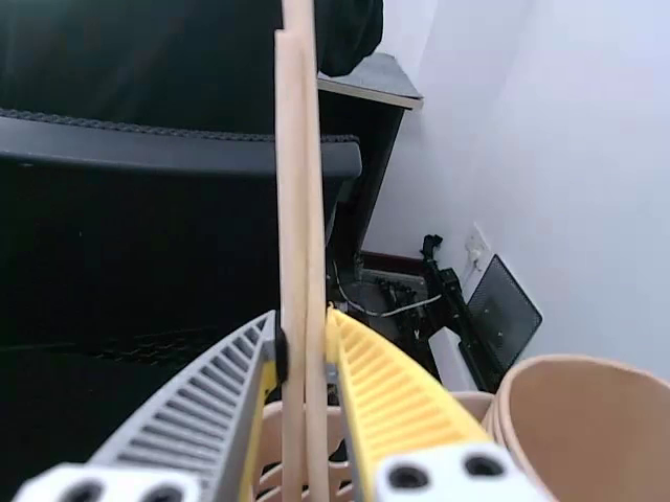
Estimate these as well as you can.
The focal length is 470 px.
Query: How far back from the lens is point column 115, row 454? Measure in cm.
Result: 8
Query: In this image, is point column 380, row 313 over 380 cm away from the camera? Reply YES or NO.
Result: NO.
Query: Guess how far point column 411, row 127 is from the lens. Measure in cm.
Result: 157
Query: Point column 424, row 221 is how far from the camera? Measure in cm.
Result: 171
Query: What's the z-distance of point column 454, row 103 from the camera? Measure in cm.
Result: 149
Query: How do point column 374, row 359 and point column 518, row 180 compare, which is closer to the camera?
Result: point column 374, row 359
